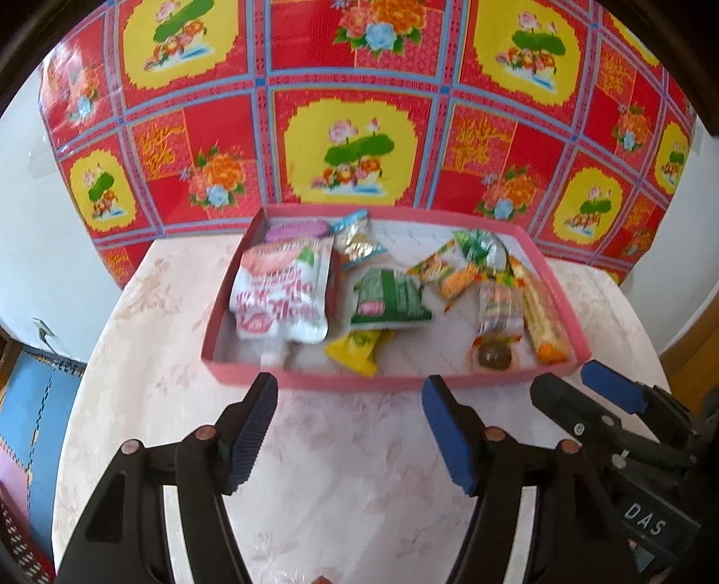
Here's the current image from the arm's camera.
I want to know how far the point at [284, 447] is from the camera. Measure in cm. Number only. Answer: 14
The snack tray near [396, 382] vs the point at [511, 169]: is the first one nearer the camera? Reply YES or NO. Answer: YES.
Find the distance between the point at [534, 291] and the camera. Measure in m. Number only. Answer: 0.19
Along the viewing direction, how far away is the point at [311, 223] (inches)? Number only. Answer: 10
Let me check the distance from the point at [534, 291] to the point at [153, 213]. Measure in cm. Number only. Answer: 38
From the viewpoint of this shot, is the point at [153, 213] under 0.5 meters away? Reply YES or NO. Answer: YES.
